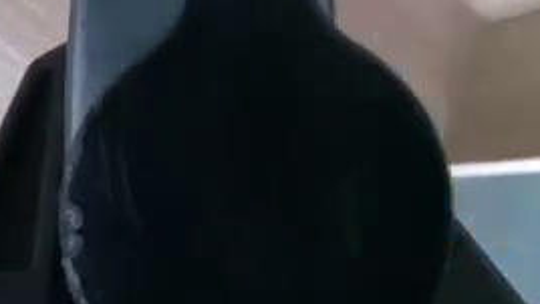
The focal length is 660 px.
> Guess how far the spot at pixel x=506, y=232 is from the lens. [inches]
70.4 in, roughly.
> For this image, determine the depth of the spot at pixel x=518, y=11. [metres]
Maybe 0.575 m.
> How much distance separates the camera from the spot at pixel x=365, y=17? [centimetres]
Depth: 51.1 cm.
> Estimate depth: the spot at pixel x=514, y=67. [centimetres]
About 54.6 cm.
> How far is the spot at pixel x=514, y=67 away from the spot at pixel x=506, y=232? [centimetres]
Estimated: 132.2 cm.
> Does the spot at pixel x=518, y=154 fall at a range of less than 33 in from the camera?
Yes.
